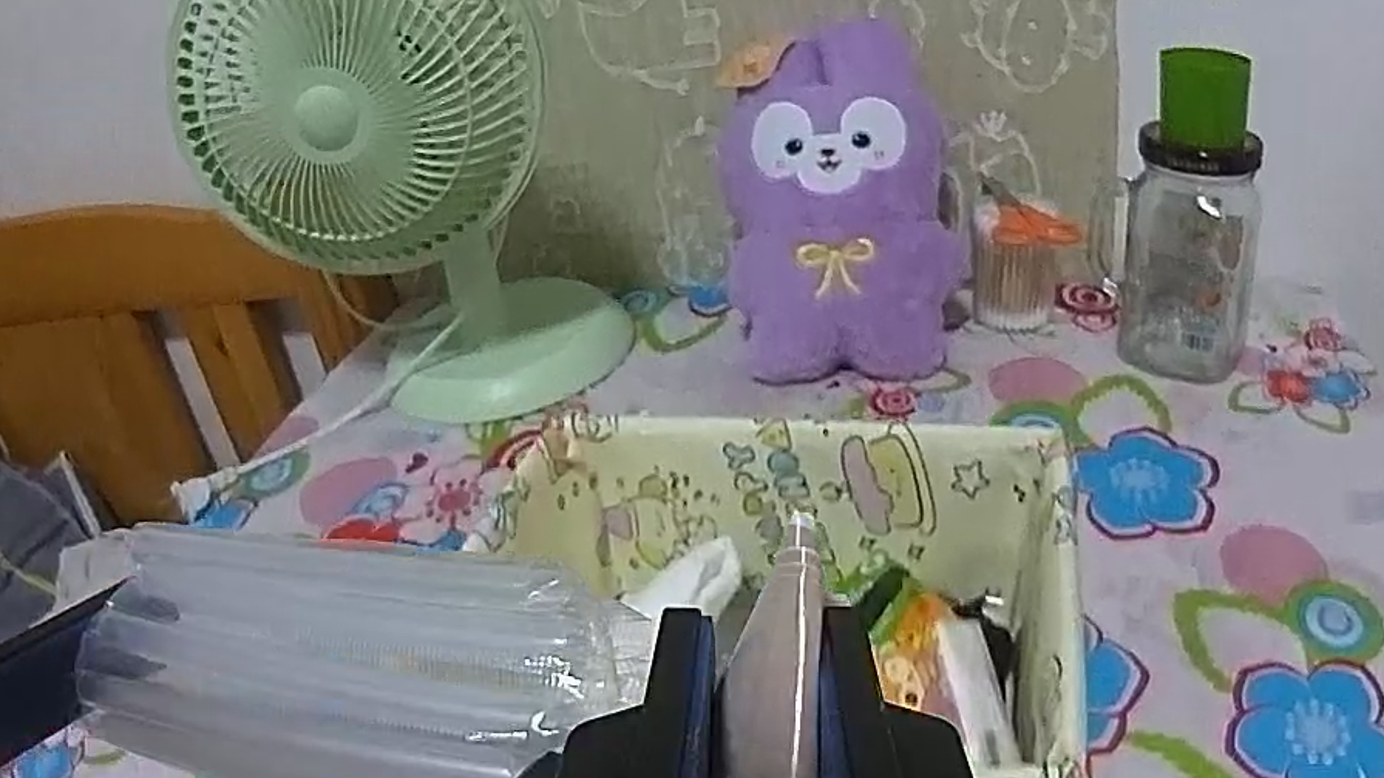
Q1. Suppose the image were accidentally flipped horizontally. Would the green fan then show up to the left or right of the purple plush?
A1. Right

Q2. Suppose the purple plush leans over sideways onto the green fan. Which side of the purple plush should be propped, left or right, camera's view?
A2. Left

